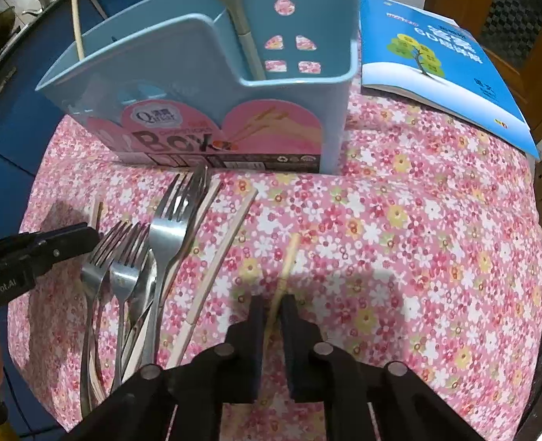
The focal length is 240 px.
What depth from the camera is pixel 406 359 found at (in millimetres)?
101

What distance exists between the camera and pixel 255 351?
0.078 metres

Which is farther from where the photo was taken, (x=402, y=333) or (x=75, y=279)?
(x=75, y=279)

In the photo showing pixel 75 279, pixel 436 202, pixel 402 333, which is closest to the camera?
pixel 402 333

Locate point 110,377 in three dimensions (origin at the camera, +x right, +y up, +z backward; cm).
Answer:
(-11.9, -11.1, -12.1)

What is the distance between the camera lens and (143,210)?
15.9cm

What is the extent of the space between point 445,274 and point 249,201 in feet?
0.412

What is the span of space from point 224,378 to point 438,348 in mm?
117

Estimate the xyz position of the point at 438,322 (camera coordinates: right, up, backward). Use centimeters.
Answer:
(9.5, -5.5, -10.4)

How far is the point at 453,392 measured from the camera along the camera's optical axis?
85 millimetres

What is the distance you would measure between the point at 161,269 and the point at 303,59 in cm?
15.5

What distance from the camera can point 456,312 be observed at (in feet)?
0.339

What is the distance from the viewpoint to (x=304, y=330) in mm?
91

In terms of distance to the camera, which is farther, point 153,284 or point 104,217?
point 104,217

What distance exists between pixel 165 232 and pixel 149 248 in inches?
0.87

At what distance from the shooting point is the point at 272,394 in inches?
4.23

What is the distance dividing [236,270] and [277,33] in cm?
14.2

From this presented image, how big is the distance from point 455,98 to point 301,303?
207 millimetres

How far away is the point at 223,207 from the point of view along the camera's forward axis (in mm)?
149

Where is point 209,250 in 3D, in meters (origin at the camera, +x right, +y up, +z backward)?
(-0.037, -0.017, -0.141)

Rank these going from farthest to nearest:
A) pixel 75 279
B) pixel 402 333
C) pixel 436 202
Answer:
pixel 75 279 > pixel 436 202 > pixel 402 333

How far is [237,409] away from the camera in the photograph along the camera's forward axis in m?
0.107

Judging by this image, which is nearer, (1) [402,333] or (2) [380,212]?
(1) [402,333]
